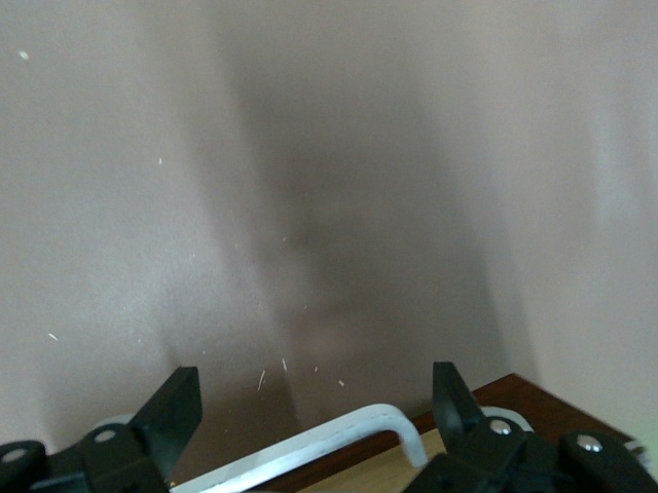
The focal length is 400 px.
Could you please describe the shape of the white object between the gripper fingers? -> It is a long, thin bar that bends downward at its right end.
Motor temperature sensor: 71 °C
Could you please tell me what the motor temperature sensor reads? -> The motor temperature sensor reads 71 °C.
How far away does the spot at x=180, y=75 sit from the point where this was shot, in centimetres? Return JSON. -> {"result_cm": 28.3}
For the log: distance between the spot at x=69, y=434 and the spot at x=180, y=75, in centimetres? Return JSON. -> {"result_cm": 27.3}
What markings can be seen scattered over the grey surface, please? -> Small white specks and short streaks
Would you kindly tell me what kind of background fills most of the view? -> Most of the view is a plain, greyish, slightly shiny surface.
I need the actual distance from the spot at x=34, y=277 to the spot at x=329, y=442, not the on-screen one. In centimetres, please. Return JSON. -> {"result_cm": 23.9}
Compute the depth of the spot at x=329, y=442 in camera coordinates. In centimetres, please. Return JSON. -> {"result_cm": 17.4}
